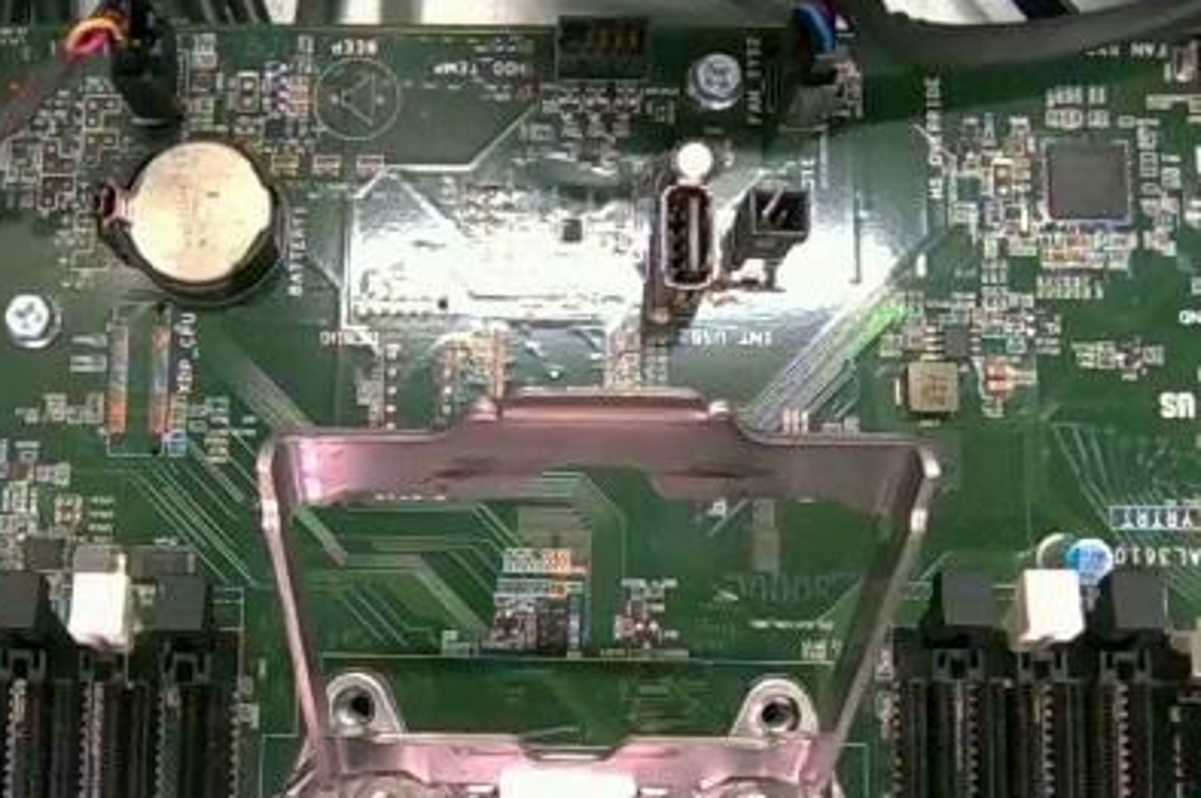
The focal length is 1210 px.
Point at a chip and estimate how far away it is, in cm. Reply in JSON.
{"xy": [1086, 175], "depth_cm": 16.6}
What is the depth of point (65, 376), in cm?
16.6
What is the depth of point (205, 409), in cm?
16.5
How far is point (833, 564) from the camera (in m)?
0.16
